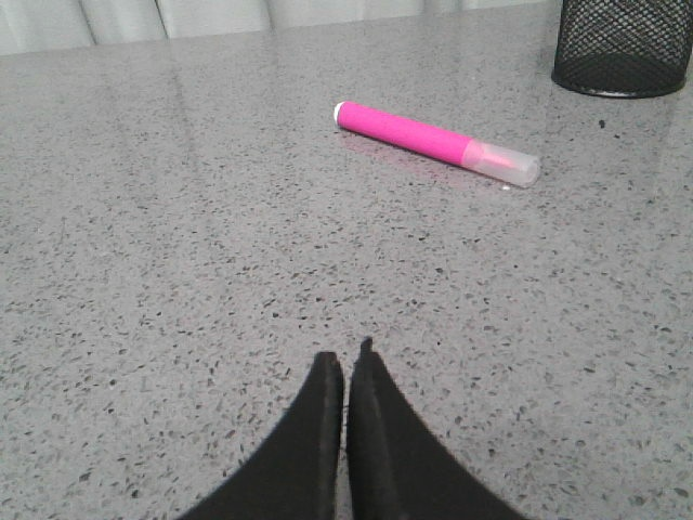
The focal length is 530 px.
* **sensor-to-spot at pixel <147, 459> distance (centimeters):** 15.6
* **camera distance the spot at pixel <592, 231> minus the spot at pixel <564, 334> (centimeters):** 4.4
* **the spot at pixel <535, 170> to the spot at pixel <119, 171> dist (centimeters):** 22.8
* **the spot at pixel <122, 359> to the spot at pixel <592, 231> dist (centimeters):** 19.1
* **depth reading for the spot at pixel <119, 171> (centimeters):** 31.0
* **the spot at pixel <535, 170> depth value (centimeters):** 25.9
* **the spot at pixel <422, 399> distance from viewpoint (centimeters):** 16.5
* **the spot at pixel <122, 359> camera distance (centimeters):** 18.9
